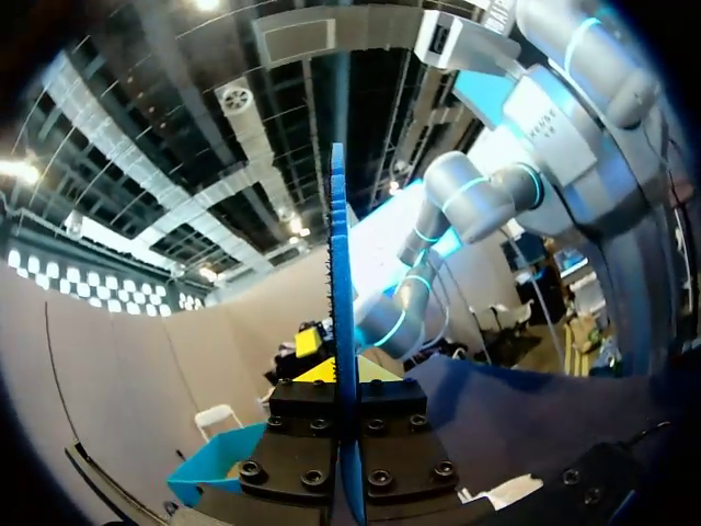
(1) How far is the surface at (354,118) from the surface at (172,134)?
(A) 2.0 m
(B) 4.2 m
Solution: (B) 4.2 m
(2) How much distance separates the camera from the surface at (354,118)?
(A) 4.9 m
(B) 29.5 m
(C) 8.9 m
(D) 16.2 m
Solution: (A) 4.9 m
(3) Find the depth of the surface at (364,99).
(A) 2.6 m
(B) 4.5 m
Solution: (B) 4.5 m
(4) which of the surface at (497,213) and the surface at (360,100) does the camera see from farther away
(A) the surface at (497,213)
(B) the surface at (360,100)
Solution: (B) the surface at (360,100)
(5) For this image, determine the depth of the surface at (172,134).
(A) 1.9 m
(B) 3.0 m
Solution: (B) 3.0 m
